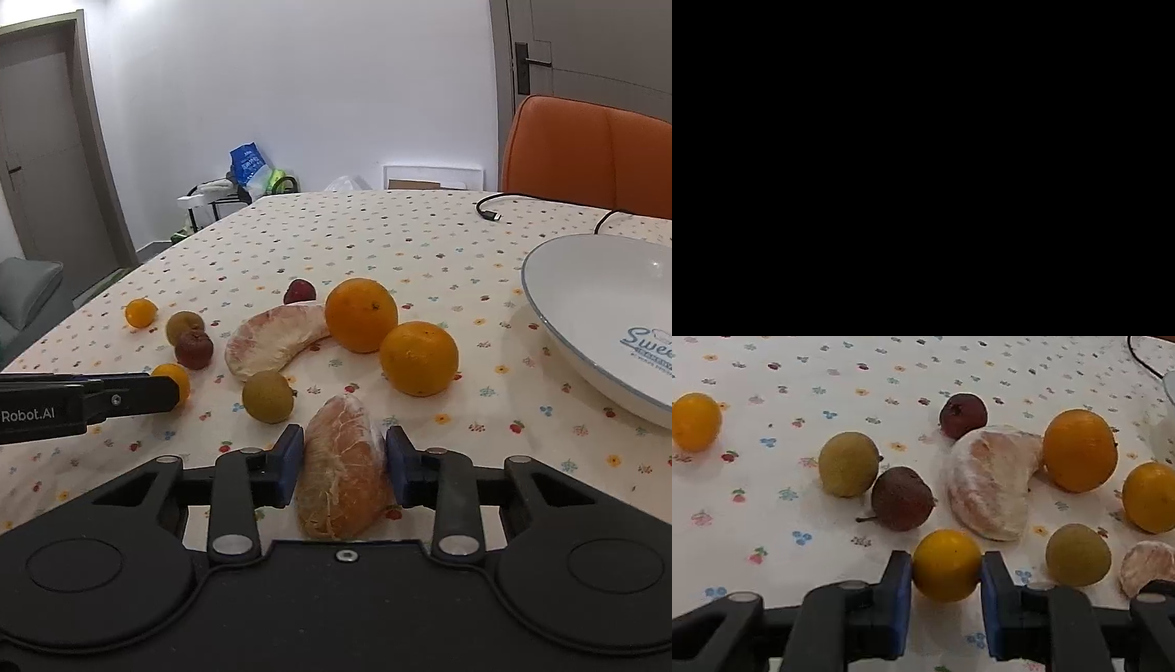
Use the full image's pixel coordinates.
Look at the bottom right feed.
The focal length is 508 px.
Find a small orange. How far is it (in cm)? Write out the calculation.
Location: (948, 565)
Opposite edges: (947, 528), (947, 602)
Apparent size = 602 - 528 = 74 px
Actual size: about 2.3 cm
Distance from the camera = focal length * actual size / apparent size = 508 * 2.3 / 74 = 15.8 cm
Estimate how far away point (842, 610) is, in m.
0.092
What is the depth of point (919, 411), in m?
0.288
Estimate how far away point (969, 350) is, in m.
0.385
